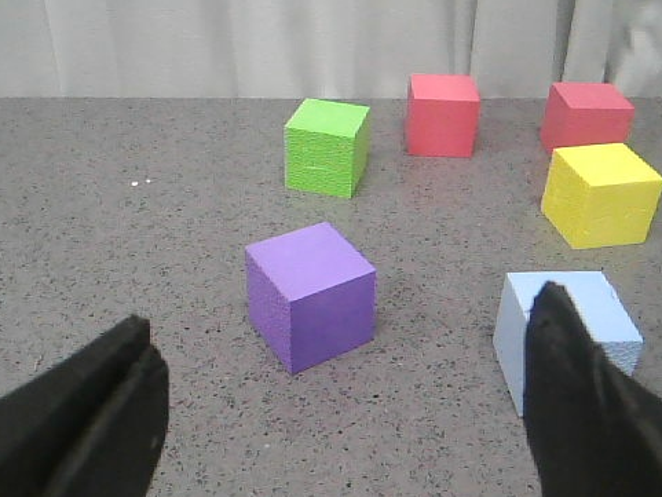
Question: If I'm looking through this camera, how far away is the point at (259, 40) in centimetres?
Answer: 71.0 cm

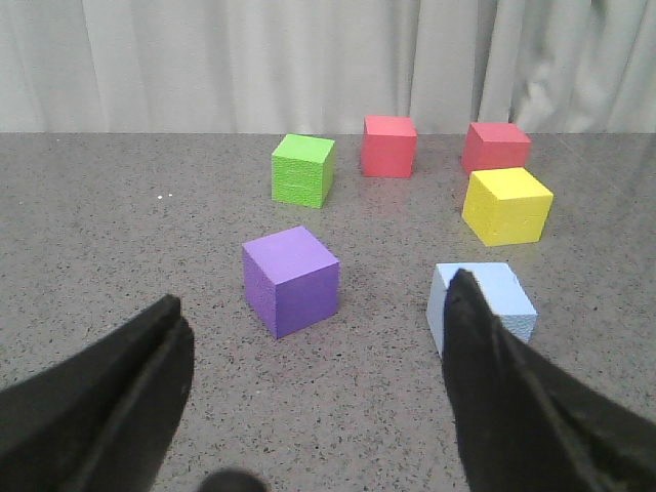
Question: If I'm looking through this camera, how far away is the point at (153, 124) in centimetres?
Answer: 72.7 cm

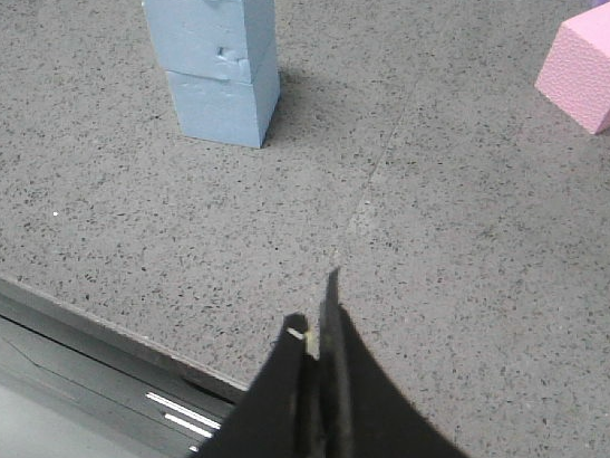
Question: If I'm looking through this camera, how far away is the point at (434, 194) in centimetres?
Answer: 37.0 cm

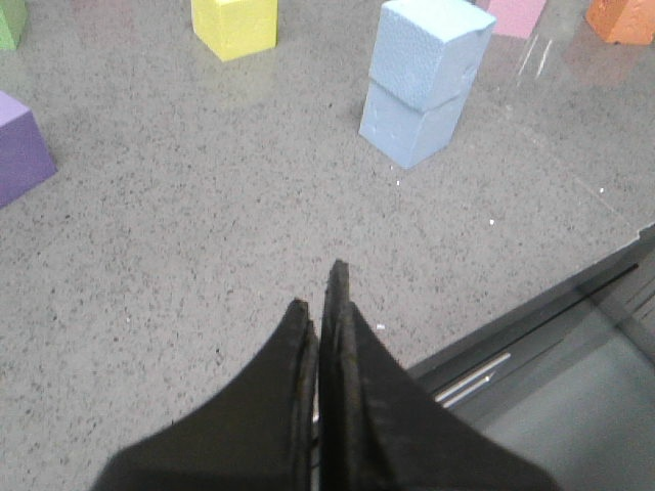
Question: If I'm looking through this camera, how far away is the point at (409, 152) in centimetres?
Answer: 41.0 cm

